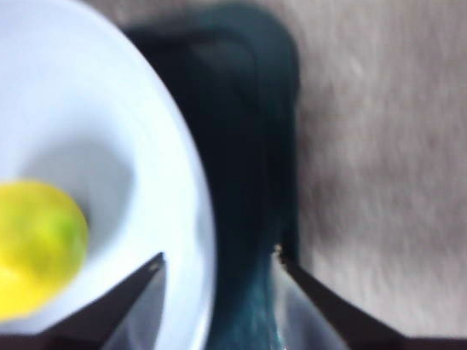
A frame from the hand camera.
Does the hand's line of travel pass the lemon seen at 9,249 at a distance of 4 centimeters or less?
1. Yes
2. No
2
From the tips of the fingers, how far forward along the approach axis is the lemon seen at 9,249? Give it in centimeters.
1.0 centimeters
